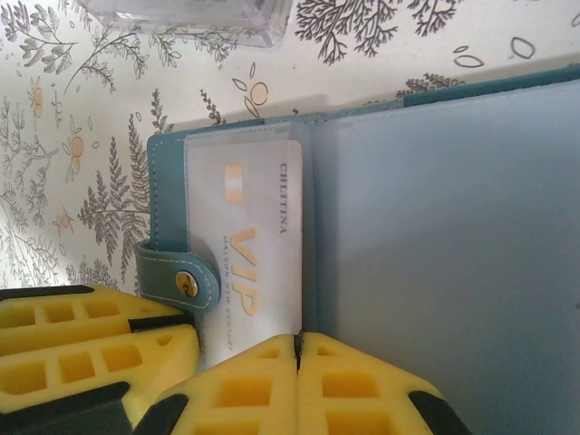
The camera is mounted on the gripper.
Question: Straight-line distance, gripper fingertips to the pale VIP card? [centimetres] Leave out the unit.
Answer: 4.8

